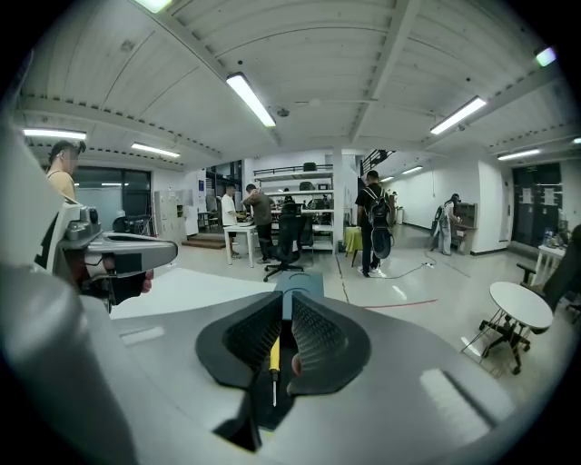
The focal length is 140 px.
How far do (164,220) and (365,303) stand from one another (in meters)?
5.202

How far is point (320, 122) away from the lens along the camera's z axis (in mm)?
2443

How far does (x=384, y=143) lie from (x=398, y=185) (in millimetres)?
3365

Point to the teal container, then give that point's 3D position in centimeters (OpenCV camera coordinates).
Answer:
(299, 283), at (3.6, 18.7, 41.9)

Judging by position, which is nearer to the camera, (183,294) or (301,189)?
(183,294)

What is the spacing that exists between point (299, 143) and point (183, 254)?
4232mm

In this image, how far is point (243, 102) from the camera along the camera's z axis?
1.582 meters

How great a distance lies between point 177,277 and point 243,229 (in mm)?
1861

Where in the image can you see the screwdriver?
[272,359]

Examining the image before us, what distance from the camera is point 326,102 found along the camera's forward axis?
5.544 feet

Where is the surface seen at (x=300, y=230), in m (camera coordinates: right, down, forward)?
(0.174, 0.065, 1.936)

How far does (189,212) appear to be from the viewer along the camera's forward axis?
4332 mm

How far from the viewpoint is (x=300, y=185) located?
10.210ft

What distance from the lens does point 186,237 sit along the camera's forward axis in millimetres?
4202

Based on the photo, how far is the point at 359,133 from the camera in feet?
7.974

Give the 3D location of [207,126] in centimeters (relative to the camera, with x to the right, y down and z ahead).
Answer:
(-169.4, -208.9, 226.4)

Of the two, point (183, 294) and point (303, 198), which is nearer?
point (183, 294)

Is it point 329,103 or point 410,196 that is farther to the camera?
point 410,196

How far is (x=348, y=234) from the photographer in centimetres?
246.9
